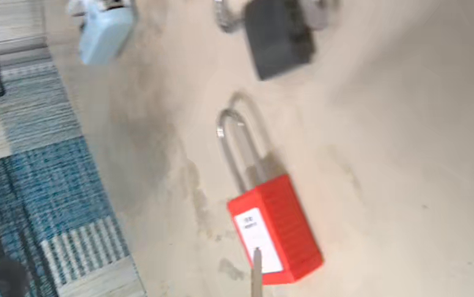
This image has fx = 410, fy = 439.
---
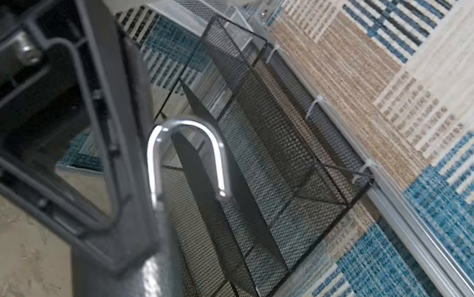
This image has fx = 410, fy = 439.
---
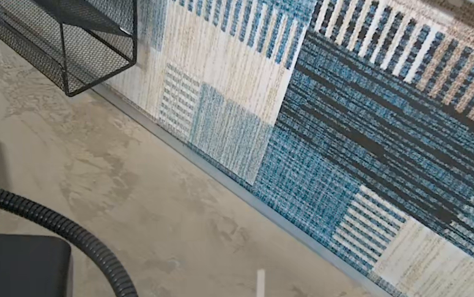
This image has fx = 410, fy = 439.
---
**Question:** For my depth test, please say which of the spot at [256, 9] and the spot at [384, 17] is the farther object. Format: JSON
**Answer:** {"value": "spot at [256, 9]"}

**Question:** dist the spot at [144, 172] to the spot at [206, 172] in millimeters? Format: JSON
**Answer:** {"value_mm": 92}

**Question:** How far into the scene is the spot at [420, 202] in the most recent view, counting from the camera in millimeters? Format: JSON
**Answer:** {"value_mm": 495}

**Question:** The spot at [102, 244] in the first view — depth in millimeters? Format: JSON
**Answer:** {"value_mm": 657}

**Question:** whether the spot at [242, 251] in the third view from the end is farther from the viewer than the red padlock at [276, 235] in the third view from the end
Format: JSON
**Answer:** {"value": true}

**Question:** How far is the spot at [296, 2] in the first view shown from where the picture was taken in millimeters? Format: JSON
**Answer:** {"value_mm": 156}

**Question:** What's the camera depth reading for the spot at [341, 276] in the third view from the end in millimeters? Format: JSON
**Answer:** {"value_mm": 187}

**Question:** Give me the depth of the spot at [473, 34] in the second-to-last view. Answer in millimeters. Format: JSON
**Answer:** {"value_mm": 505}

